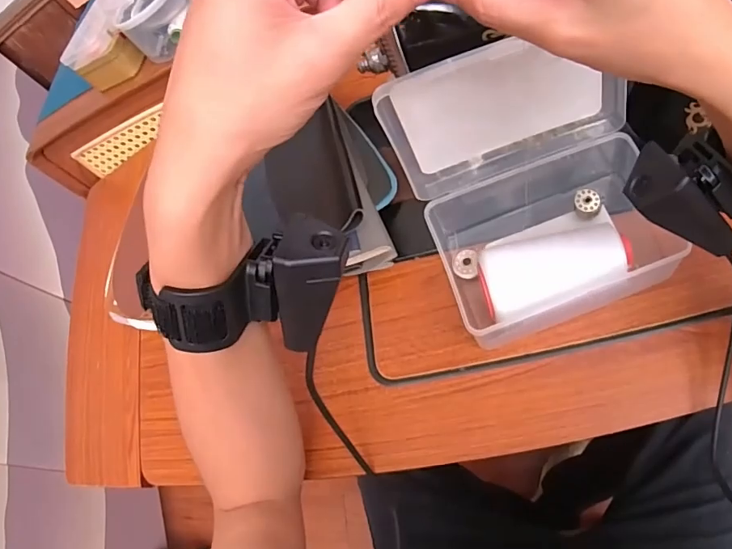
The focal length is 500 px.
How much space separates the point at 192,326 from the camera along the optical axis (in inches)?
8.16

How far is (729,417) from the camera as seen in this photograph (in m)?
0.46

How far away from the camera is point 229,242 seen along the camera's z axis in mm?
208

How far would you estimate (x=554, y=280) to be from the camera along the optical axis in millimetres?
315

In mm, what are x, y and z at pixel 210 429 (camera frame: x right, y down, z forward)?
(-87, 85, 257)

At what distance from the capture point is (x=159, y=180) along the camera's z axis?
17.3cm

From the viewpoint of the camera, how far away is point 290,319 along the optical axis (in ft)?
0.80

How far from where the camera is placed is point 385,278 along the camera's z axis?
41.2cm

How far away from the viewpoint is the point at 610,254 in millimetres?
309

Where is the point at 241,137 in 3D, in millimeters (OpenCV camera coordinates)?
(-43, -48, 166)

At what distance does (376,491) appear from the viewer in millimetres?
632

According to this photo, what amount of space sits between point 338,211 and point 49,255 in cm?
86.6

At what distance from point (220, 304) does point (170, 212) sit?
5.2 centimetres

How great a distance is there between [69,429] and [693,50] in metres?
0.67

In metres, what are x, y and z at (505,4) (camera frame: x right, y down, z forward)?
(0.049, -0.098, 0.155)
